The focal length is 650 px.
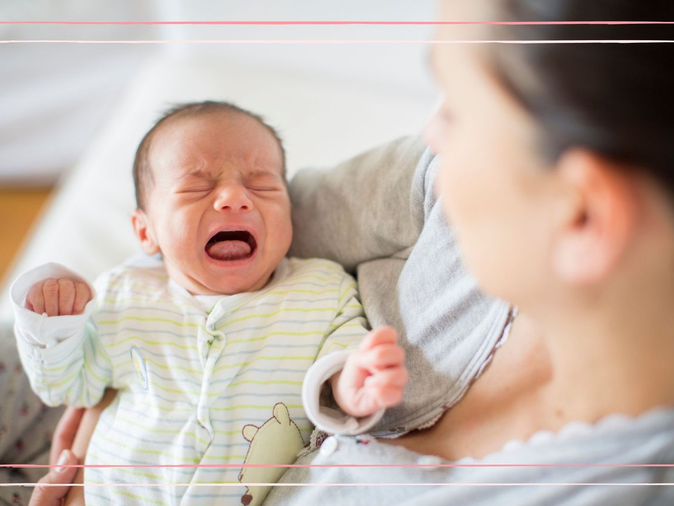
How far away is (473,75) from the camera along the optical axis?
16.6 inches

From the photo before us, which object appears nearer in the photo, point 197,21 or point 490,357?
point 490,357

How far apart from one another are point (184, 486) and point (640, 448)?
1.14ft

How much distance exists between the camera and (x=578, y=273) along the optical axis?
0.41m

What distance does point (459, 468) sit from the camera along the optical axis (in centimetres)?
49

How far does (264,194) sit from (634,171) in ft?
1.01

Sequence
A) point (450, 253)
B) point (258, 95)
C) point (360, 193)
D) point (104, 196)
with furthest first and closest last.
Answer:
point (104, 196) > point (258, 95) > point (360, 193) > point (450, 253)

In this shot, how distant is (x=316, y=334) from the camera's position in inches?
21.5

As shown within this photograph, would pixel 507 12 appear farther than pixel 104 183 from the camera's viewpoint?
No

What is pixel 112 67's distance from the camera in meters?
0.96

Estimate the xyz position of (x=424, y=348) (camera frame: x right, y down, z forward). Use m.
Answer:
(0.07, 0.08, 0.52)

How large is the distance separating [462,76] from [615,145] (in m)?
0.11

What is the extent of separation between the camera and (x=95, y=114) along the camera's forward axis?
3.87ft

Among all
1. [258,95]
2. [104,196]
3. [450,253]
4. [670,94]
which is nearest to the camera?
[670,94]

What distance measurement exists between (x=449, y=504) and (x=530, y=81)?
30cm

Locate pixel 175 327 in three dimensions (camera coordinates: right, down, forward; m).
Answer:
(-0.14, 0.06, 0.56)

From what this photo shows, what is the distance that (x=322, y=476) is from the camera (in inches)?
20.5

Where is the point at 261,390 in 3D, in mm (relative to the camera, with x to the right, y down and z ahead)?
(-61, 110, 524)

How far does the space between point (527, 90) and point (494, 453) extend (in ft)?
0.85

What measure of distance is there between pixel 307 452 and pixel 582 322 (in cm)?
24

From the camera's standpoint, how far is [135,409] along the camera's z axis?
559mm

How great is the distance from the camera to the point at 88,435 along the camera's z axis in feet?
2.05

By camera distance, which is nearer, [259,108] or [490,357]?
[490,357]
